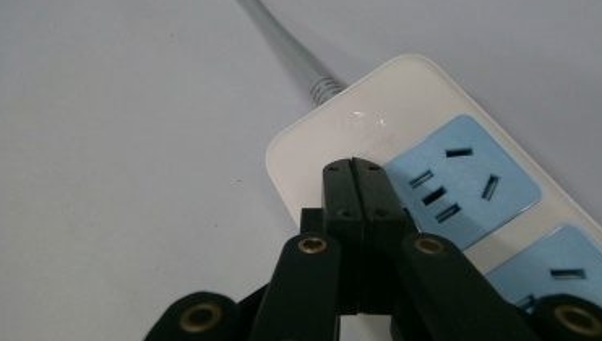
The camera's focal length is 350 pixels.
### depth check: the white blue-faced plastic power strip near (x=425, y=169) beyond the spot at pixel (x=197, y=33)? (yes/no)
no

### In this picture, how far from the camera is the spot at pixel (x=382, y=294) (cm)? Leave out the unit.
7.7

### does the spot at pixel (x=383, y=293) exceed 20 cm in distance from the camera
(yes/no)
no

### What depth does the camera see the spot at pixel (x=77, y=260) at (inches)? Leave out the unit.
6.7

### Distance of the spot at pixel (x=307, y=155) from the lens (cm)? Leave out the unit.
12.2

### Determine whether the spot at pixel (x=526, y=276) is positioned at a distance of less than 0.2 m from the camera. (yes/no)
yes

